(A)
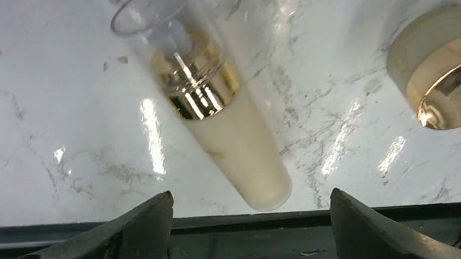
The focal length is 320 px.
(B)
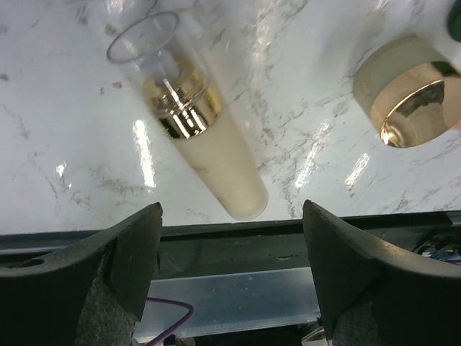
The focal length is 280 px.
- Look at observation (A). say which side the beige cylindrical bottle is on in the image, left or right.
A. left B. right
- B
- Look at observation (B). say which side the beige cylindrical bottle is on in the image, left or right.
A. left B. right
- B
